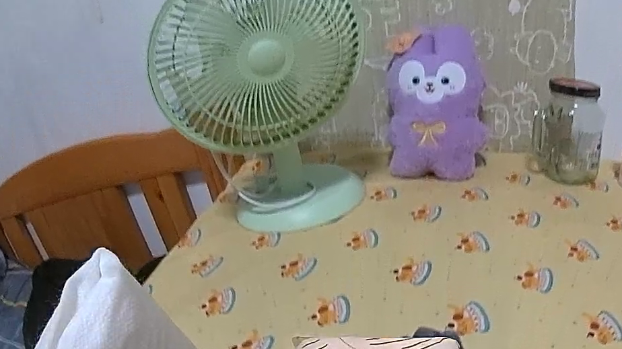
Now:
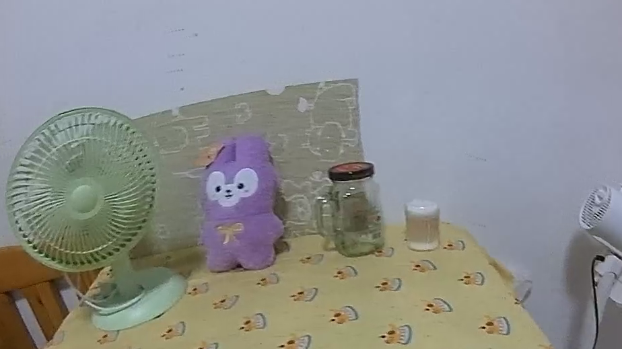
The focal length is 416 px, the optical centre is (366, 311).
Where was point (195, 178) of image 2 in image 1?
[377, 68]
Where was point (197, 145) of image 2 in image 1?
[383, 31]
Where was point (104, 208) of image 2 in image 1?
[292, 72]
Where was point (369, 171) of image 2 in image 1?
[595, 92]
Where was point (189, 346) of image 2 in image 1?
[391, 262]
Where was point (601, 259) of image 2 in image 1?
out of view
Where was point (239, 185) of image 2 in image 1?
[444, 79]
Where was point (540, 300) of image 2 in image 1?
out of view
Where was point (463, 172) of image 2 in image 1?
out of view
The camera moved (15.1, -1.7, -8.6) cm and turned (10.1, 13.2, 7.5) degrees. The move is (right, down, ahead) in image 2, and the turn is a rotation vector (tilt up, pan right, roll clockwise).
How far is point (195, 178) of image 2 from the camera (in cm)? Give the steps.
In image 1: (377, 68)
Lens distortion: too large to triangulate
Depth ≈ 67.3 cm
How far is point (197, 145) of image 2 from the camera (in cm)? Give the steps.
In image 1: (383, 31)
Lens distortion: too large to triangulate
Depth ≈ 64.3 cm
